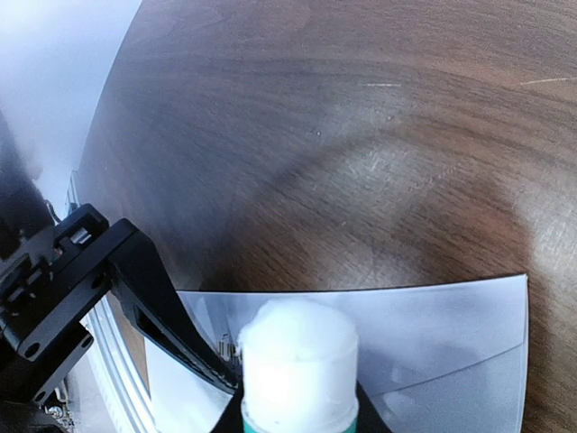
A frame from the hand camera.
* **the point at [315, 130] z distance from camera:** 11.5 centimetres
* **the point at [211, 124] z distance from camera:** 16.4 centimetres
* **the point at [459, 411] z distance from camera:** 6.8 centimetres
* **the point at [269, 233] z distance from camera:** 12.5 centimetres
* **the point at [453, 401] z distance from camera:** 6.9 centimetres
